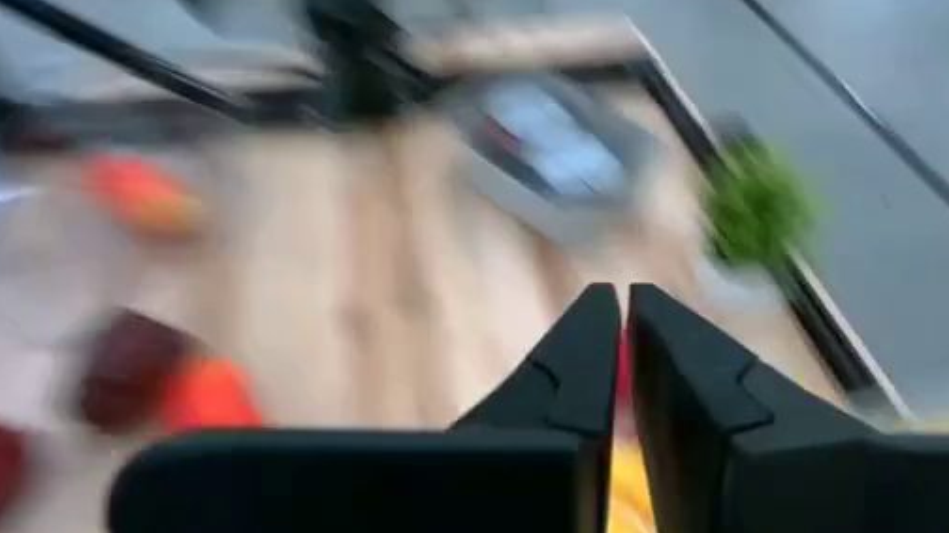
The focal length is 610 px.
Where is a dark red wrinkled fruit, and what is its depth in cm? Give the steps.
Pixel: (138, 349)
Opposite edges: (89, 353), (160, 392)
Apparent size = √((160 - 89)² + (392 - 353)²) = 81 px
Physical size ≈ 5.3 cm
Depth = focal length · physical size / apparent size = 610 · 5.3 / 81 = 39.9 cm
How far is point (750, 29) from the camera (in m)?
2.67
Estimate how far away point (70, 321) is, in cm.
50.7
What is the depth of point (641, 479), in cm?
41.1
